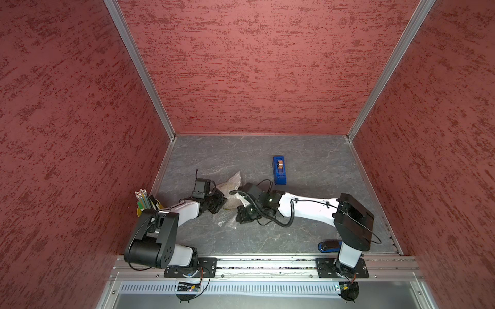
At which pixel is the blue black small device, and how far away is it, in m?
(328, 245), 0.767 m
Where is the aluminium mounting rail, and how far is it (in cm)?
(228, 268), 76.7 cm
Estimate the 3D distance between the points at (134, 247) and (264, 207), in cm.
36.7
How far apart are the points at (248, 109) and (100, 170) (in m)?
0.747
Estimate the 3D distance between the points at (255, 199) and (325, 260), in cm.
43.0
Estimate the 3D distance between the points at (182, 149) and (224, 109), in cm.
36.3
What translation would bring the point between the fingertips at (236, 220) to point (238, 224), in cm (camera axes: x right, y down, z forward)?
0.2, 4.5, 6.5
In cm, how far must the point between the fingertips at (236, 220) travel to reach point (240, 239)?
9.8
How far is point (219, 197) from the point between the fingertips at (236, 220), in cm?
12.7
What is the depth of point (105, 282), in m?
0.715
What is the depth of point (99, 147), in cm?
67.7
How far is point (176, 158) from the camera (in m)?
1.123
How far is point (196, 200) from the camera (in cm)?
68.5
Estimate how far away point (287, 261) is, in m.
0.786
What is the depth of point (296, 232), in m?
0.847
